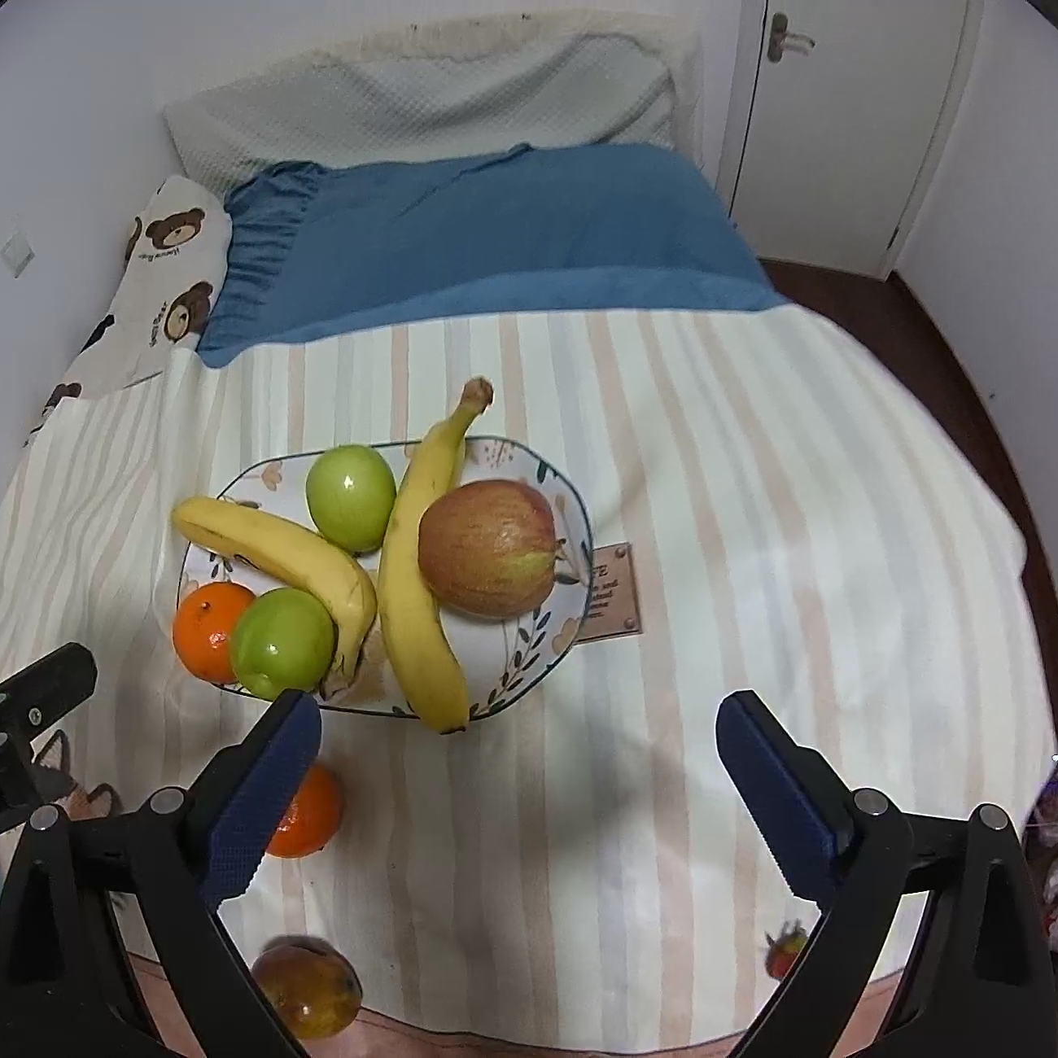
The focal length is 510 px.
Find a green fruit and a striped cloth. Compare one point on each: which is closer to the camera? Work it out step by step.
Green fruit: at (350, 487), depth ≈ 25.8 cm
Striped cloth: at (562, 872), depth ≈ 19.4 cm
Depths: 19.4 < 25.8
Closer: striped cloth
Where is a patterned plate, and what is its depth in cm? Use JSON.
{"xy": [504, 659], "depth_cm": 24.7}
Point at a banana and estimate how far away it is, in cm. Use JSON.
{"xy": [427, 670], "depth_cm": 21.7}
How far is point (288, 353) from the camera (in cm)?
32.7
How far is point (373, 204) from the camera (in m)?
0.961
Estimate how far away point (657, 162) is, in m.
0.958
